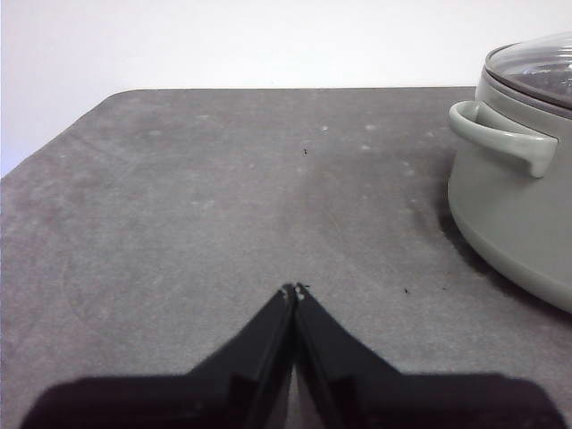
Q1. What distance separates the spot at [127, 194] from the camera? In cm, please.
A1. 42

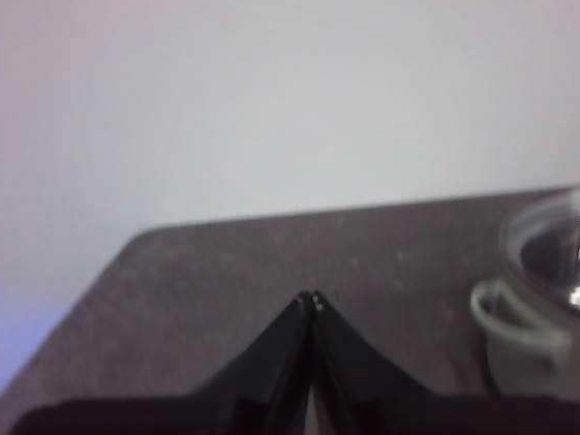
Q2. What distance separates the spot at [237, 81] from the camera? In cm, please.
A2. 75

